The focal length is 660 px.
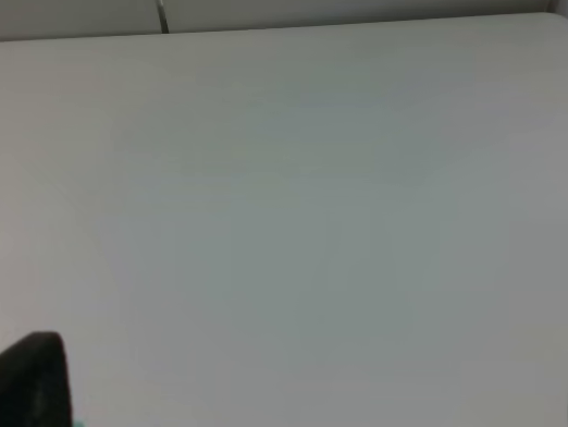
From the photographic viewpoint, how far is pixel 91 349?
41.9cm

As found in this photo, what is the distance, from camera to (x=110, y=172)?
0.520 m

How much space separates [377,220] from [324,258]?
52mm

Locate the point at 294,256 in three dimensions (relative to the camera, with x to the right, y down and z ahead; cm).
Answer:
(0.7, 3.0, 46.0)

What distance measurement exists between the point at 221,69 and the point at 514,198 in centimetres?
28.3

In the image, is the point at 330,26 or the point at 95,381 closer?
the point at 95,381

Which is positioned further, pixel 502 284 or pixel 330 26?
pixel 330 26

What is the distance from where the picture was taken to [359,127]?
54.7 cm

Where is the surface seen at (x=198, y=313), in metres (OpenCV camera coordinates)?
(-0.055, 0.065, 0.433)

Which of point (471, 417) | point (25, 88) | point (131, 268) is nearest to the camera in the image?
point (471, 417)

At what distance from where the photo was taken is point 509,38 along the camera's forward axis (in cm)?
62.4

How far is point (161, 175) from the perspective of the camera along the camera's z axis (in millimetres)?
517

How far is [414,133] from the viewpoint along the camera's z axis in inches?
21.29

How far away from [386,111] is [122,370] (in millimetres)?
301

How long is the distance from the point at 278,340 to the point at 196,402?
62mm

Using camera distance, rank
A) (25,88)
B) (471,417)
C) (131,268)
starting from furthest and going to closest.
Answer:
(25,88)
(131,268)
(471,417)

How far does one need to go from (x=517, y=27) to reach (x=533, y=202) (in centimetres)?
23.0

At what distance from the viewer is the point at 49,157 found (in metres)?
0.534

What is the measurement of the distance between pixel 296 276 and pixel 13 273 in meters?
0.192

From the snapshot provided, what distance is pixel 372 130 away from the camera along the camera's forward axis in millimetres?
545

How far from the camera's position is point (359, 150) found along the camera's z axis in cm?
52.9

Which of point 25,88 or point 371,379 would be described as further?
point 25,88

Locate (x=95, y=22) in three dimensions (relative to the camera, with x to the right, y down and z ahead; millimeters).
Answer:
(-187, -190, 667)
